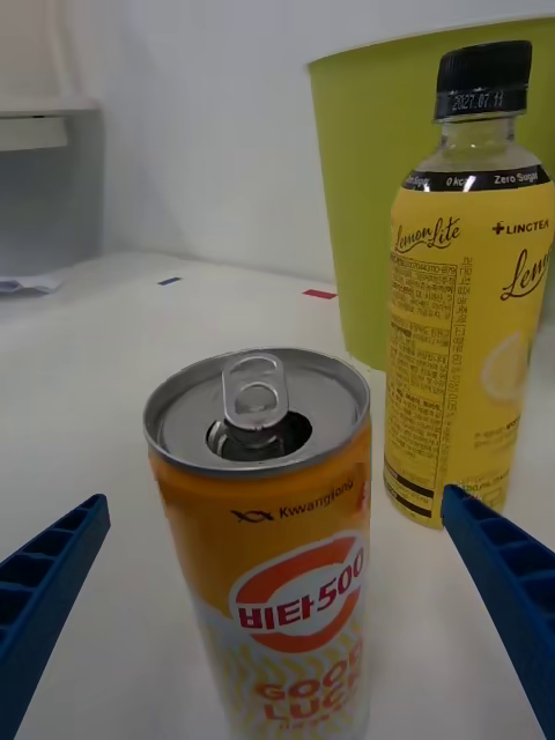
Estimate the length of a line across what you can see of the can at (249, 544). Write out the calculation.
Real size ≈ 4.6 cm
Edges: (175, 544), (368, 544)
Apparent size = 368 - 175 = 193 px
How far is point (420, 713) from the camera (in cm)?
16.1
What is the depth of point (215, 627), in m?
0.112
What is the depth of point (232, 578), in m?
0.097
